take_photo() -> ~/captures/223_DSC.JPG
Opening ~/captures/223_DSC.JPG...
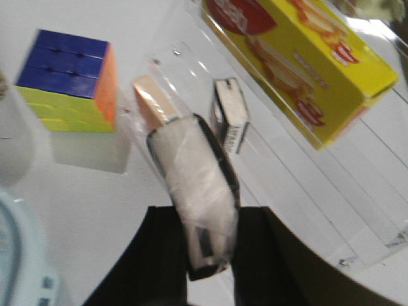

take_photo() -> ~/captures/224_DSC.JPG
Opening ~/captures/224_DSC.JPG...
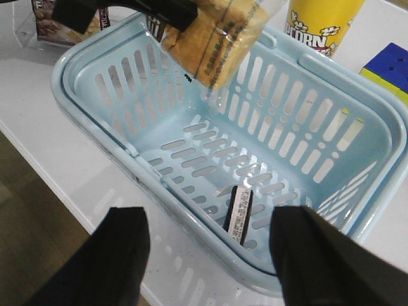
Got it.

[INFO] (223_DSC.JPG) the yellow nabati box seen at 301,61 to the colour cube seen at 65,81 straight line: 26.2 centimeters
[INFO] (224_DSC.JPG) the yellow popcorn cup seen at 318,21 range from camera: 46.7 centimeters
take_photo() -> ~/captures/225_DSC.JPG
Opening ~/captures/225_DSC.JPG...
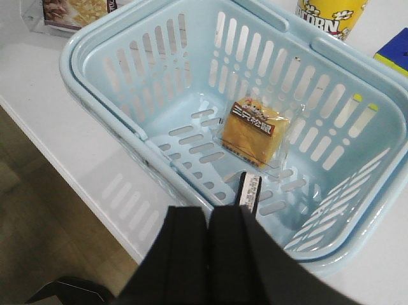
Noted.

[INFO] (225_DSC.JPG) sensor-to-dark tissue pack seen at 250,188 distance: 37.1 centimeters
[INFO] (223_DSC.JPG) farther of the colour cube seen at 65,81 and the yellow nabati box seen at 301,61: The colour cube
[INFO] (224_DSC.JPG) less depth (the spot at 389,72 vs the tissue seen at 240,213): The tissue seen at 240,213
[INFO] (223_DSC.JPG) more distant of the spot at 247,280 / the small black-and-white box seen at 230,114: The small black-and-white box seen at 230,114
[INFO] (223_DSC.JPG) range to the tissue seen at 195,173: 10.9 centimeters
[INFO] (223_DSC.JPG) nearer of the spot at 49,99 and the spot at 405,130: The spot at 49,99
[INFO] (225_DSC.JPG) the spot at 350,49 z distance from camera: 31.6 centimeters
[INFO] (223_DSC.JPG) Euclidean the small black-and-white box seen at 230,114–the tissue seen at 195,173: 20.9 centimeters
